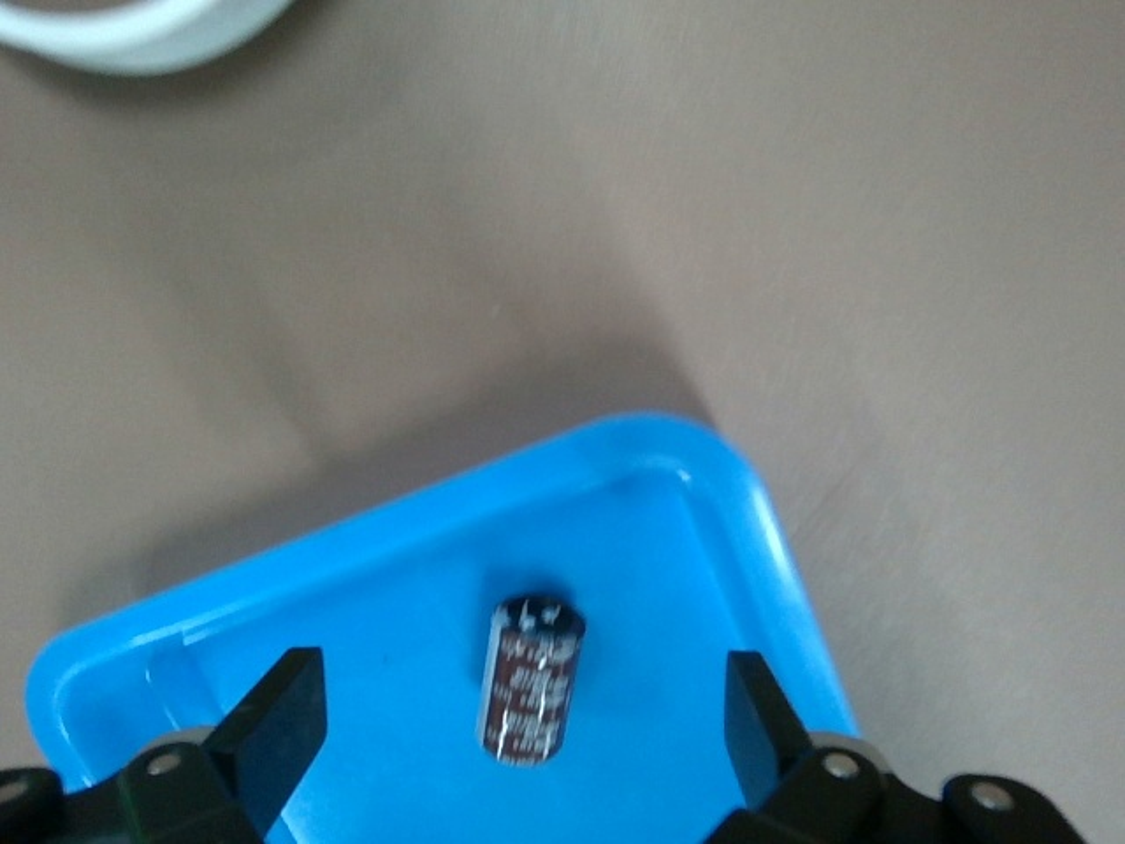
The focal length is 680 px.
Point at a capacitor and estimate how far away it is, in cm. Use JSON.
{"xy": [533, 681], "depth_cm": 20.5}
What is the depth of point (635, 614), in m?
0.23
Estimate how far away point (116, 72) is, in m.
0.21
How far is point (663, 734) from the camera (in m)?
0.24
